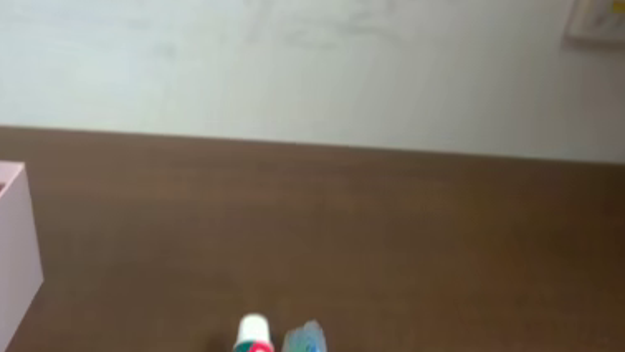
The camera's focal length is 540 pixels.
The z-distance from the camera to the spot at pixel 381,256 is 0.444 metres.
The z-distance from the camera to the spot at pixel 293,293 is 0.388 metres.
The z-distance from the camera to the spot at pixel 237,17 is 0.561 metres.
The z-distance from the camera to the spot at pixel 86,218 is 0.437 metres.
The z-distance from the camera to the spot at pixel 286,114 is 0.620 metres.
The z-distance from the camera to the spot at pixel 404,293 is 0.405 metres.
